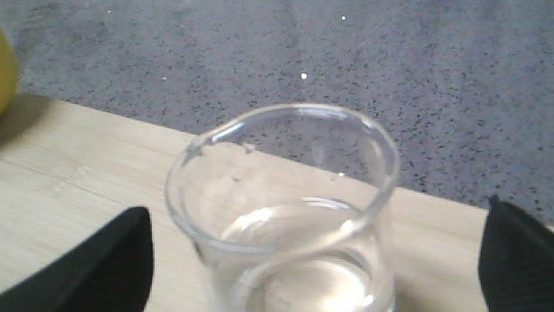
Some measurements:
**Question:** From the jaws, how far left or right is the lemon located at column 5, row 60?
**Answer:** left: 15.5 cm

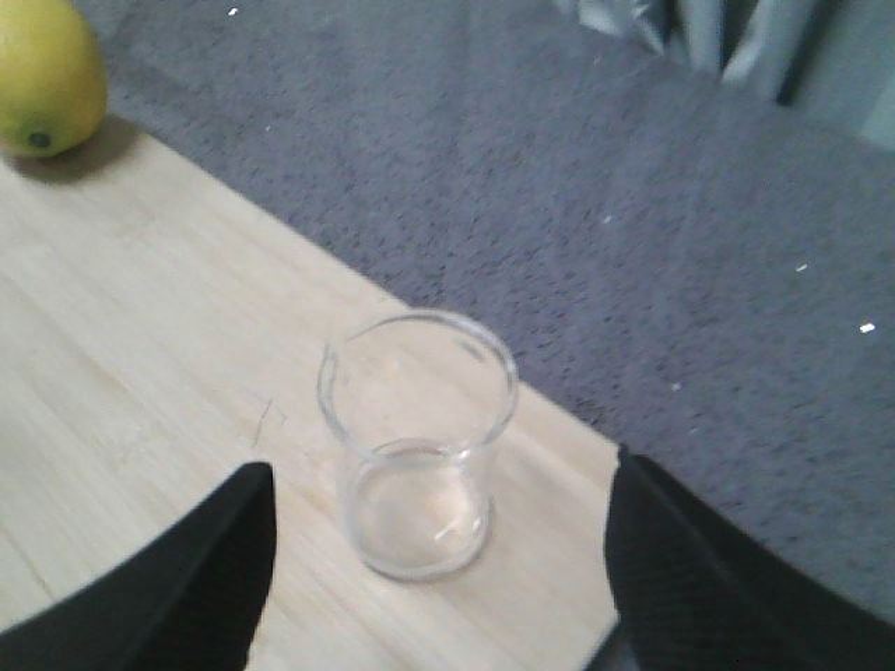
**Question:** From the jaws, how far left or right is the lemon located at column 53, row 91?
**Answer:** left: 17.0 cm

